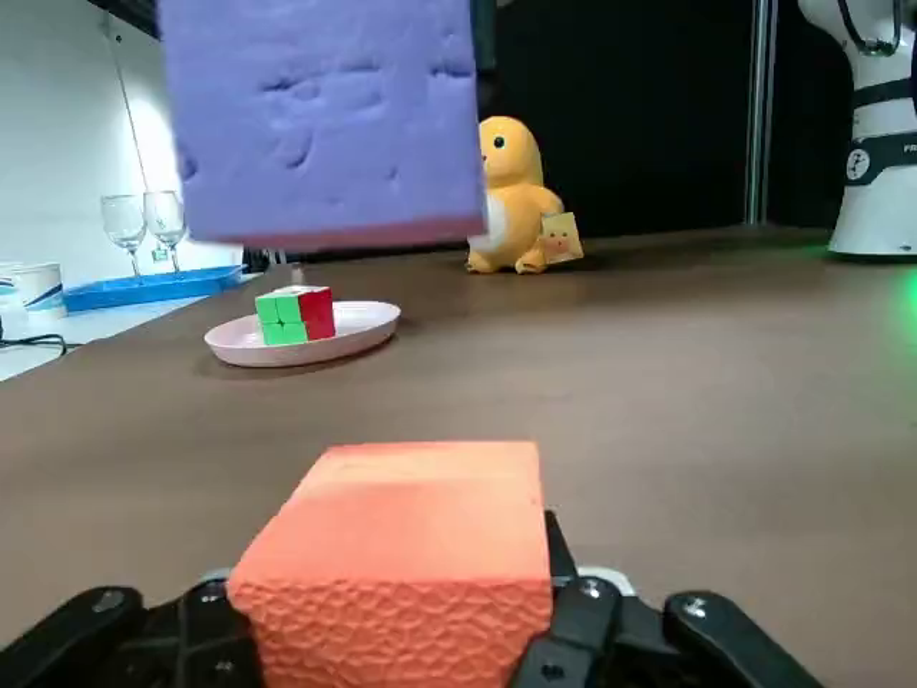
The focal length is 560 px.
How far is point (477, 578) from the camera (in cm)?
9.2
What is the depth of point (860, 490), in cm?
21.7
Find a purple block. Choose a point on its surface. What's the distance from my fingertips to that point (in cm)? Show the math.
Where the fingertips would meet: at (431, 532), depth ≈ 15.6 cm
Purple block: at (321, 123), depth ≈ 8.6 cm
Forward = object depth − fingertip depth = 8.6 − 15.6 = -7.0 cm
Right of the fingertips ≈ -1.3 cm
Down from the fingertips ≈ -8.6 cm
Total distance = √(forward² + right² + down²) = √((-7.0)² + (-1.3)² + (-8.6)²) = 11.2 cm
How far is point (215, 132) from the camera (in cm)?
8.7
